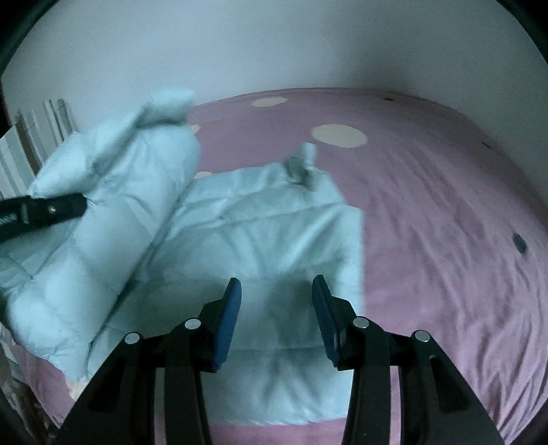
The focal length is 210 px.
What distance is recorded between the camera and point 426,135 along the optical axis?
0.365 metres

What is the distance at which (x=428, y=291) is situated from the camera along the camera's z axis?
6.15 inches

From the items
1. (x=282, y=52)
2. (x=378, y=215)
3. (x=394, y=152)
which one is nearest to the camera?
(x=378, y=215)

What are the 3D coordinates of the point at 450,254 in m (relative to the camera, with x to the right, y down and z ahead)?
(0.197, 0.032, 0.175)

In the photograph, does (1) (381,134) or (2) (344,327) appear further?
(1) (381,134)

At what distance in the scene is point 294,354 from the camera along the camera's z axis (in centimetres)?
10.3

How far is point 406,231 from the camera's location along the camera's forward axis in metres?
0.207

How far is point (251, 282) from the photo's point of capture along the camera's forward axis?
5.41 inches

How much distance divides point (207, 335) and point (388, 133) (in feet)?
1.513

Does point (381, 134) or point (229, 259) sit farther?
point (381, 134)

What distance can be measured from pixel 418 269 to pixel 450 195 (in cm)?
15.9

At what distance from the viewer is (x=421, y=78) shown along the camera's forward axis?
52.0 centimetres

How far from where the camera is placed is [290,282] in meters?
0.133

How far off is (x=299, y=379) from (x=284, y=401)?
0.051 feet

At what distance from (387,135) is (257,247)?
1.241 feet

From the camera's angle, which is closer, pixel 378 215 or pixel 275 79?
pixel 378 215

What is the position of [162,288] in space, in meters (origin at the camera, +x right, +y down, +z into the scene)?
(-0.085, 0.049, 0.140)

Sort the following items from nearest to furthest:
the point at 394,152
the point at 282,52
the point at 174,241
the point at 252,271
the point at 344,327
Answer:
1. the point at 344,327
2. the point at 252,271
3. the point at 174,241
4. the point at 394,152
5. the point at 282,52

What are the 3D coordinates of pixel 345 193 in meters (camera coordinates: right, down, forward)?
(0.091, -0.038, 0.259)

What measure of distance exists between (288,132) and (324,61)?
41.4 centimetres

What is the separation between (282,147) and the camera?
36.2 cm

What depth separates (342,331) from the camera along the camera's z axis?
0.069 metres

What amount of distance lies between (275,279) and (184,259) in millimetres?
74
